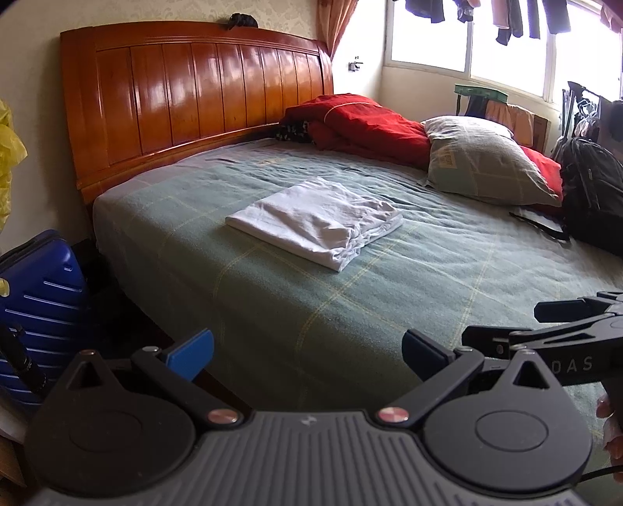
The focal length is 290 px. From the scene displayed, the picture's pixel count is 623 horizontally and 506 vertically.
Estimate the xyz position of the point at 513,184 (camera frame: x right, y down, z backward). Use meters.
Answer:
(0.610, -0.234, -0.686)

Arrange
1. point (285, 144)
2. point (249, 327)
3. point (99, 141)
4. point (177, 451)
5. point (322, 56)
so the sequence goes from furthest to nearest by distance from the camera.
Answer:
point (322, 56) > point (285, 144) > point (99, 141) > point (249, 327) > point (177, 451)

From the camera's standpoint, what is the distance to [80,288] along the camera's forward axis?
1.572 ft

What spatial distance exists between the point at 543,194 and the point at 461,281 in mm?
580

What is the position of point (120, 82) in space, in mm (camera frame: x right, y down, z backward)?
(-581, -557, -623)

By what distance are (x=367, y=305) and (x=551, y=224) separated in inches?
27.47

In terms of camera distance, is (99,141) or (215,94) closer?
(99,141)

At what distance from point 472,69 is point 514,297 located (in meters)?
2.56

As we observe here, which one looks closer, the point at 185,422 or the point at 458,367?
the point at 185,422

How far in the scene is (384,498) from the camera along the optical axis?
3.5 cm

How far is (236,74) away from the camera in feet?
3.25

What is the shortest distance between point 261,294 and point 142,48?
918 millimetres

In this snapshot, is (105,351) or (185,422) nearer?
(185,422)

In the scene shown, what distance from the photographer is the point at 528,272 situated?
433 mm

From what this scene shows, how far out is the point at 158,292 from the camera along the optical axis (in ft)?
1.78

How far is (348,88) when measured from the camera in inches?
77.74

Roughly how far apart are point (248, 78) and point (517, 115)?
168.8cm

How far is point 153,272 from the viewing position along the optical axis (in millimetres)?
520

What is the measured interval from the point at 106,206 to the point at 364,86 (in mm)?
2288

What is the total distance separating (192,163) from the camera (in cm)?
85.4

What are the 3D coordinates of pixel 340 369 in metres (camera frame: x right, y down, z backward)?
(0.037, 0.123, -0.318)

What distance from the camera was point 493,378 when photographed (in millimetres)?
75

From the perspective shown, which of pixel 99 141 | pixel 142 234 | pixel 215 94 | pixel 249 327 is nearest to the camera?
pixel 249 327
